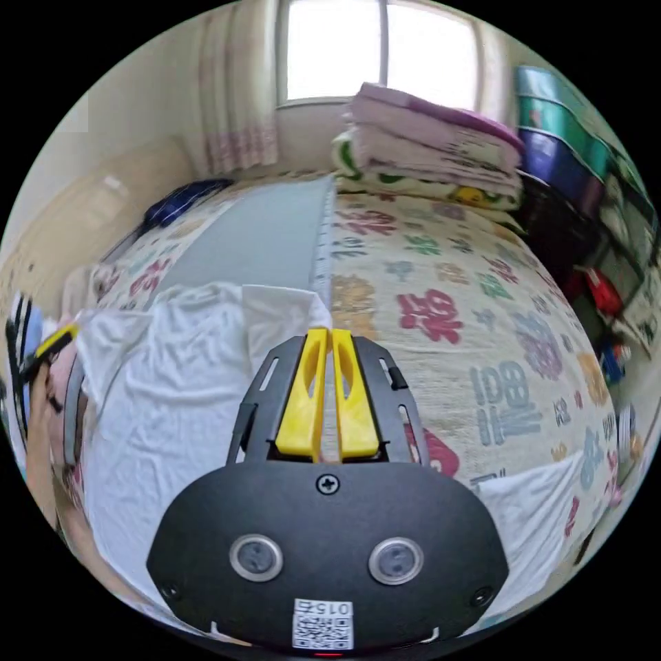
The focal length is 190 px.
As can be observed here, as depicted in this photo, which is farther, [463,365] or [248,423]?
[463,365]

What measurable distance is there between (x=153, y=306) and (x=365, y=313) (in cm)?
54.7

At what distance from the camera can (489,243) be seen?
1.765 ft

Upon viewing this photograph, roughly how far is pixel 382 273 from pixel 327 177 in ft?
3.266

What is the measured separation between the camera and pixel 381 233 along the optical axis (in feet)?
1.765

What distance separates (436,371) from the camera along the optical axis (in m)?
0.294

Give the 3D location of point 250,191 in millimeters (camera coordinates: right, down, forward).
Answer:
(-474, -889, 944)

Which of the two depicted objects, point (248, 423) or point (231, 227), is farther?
point (231, 227)

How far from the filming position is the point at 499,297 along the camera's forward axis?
0.383 metres

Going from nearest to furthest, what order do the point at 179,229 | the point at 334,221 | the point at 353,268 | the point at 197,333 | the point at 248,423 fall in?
the point at 248,423
the point at 197,333
the point at 353,268
the point at 334,221
the point at 179,229

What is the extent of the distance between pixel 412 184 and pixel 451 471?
1.002 metres

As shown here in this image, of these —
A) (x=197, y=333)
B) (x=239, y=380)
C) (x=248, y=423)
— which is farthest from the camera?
(x=197, y=333)

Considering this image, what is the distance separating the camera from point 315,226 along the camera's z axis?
0.560 metres

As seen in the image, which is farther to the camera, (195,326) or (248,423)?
(195,326)

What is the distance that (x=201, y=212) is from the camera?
0.833 m

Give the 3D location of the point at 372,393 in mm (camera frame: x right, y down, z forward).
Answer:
(18, 23, 76)

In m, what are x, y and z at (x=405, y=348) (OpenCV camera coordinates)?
(0.136, 0.020, 0.322)

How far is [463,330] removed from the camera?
0.334 meters

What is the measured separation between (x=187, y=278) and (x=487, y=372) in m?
0.743

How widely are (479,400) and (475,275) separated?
13.84 inches

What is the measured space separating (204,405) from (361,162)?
945mm

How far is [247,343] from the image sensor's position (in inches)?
12.72

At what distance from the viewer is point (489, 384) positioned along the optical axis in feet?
0.884
